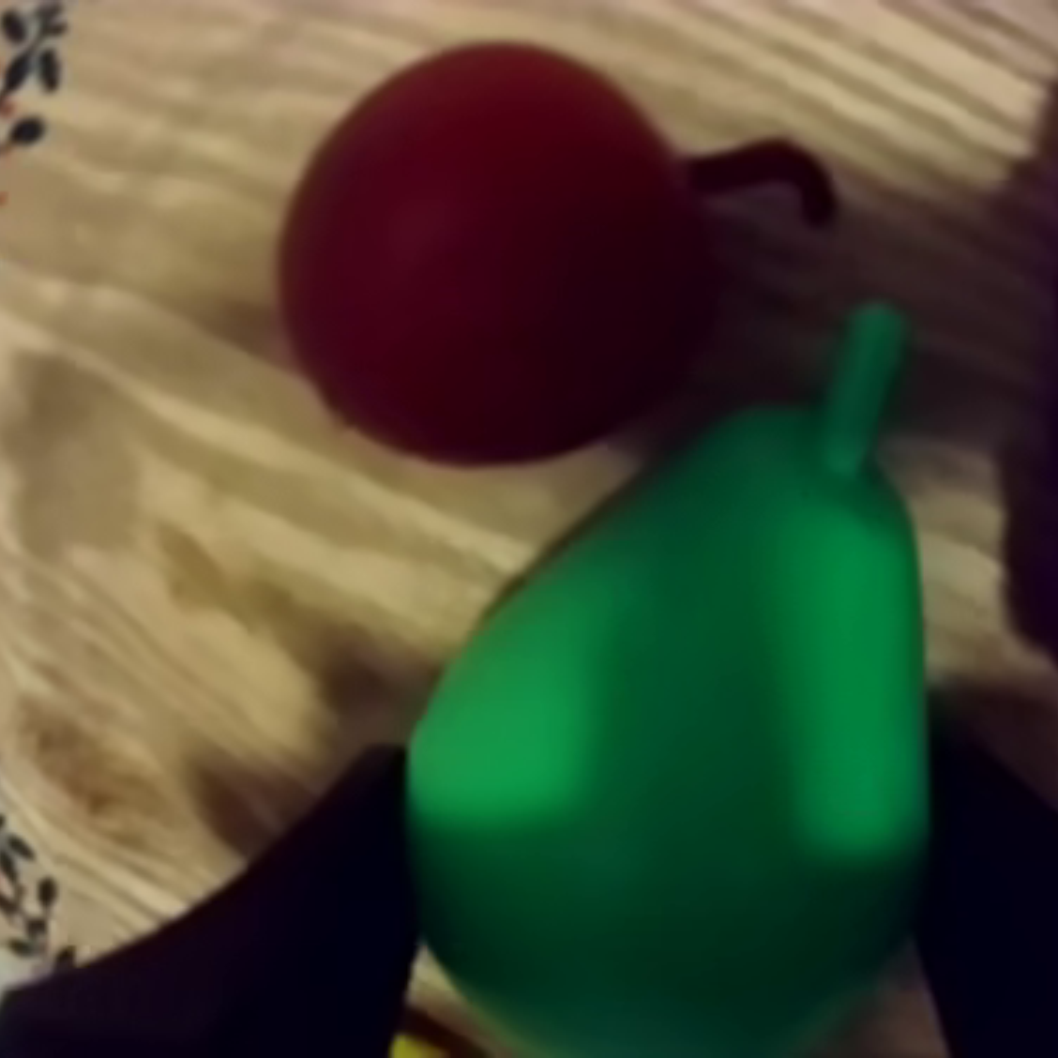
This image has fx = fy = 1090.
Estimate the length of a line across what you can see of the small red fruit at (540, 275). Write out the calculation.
True size ≈ 4.8 cm
Endpoints: (305, 180), (699, 340)
Apparent size = √((699 - 305)² + (340 - 180)²) = 425 px
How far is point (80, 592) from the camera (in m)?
0.180
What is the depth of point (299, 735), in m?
0.182
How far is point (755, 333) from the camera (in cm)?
15.1
